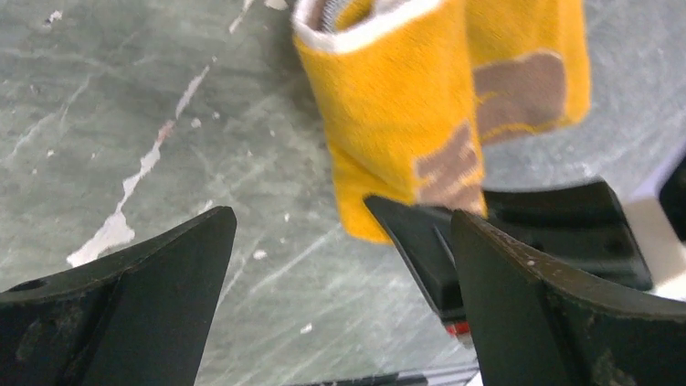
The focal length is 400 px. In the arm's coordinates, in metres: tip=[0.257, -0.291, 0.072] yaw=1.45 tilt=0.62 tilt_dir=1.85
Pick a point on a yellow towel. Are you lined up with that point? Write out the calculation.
Yellow towel: pixel (439, 42)
Spot straight below the gripper: (273, 137)
Gap right in the image ≈ 0.049 m
Gap up in the image ≈ 0.053 m
Image right, in the arm's axes = (cos(yaw), sin(yaw)) = (cos(1.45), sin(1.45)) = (0.121, 0.993)
Image up, in the arm's axes = (-sin(yaw), cos(yaw)) = (-0.993, 0.121)
Move = gap right × image right + gap up × image up = 0.049 × (0.121, 0.993) + 0.053 × (-0.993, 0.121) = (-0.047, 0.055) m
New position = tip + move = (0.257, -0.291) + (-0.047, 0.055) = (0.210, -0.236) m
Distance to move = √((-0.047)² + 0.055²) = 0.072 m
Lined up (within 0.02 m)? 0.072 ≥ 0.02, so no
